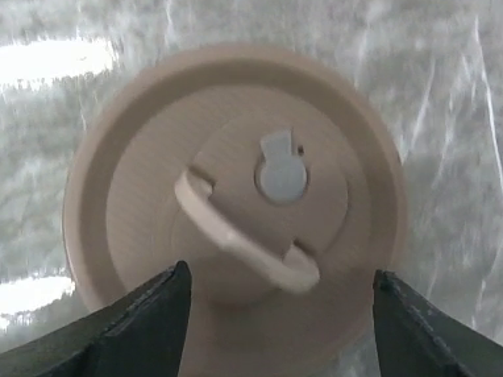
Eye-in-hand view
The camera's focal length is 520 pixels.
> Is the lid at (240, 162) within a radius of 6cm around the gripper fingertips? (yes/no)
Yes
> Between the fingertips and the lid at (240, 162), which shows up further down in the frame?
The fingertips
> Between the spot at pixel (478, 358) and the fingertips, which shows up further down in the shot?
The spot at pixel (478, 358)
